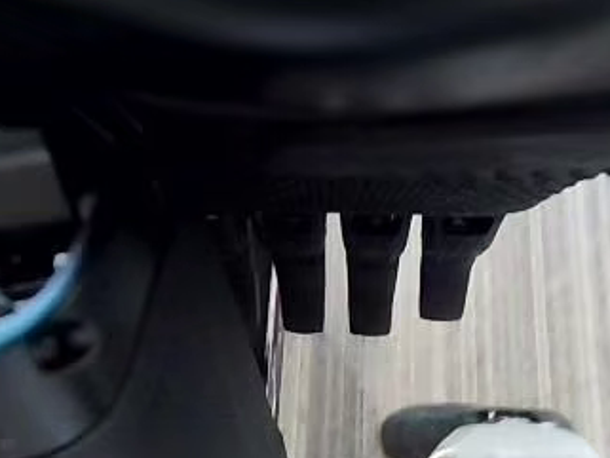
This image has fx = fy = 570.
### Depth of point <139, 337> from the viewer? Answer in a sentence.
Point <139, 337> lies at roughly 0.070 meters from the camera.

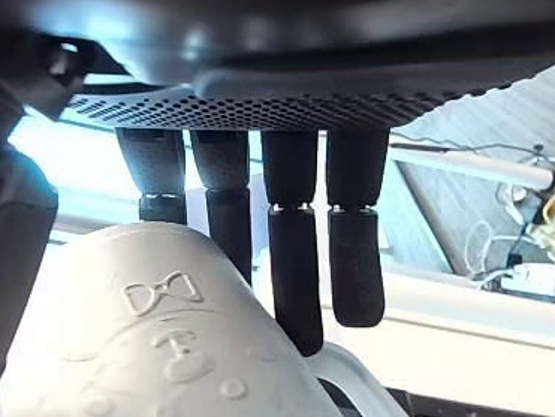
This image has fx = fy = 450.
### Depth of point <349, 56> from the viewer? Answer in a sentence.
Point <349, 56> lies at roughly 0.060 meters from the camera.

